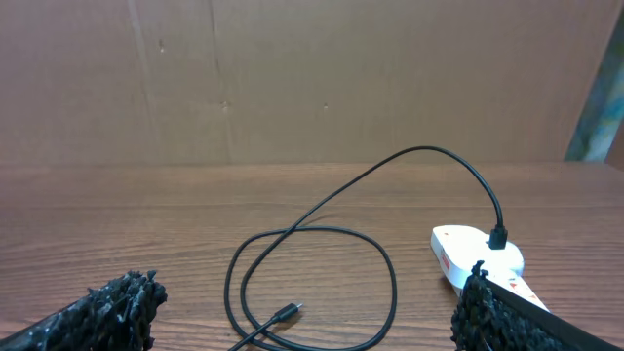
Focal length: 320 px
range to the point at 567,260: 36.7cm
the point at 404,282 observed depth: 34.4cm
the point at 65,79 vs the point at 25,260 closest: the point at 25,260
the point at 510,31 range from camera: 52.6cm
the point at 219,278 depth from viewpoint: 35.5cm
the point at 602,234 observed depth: 41.0cm
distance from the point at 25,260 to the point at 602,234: 73.7cm
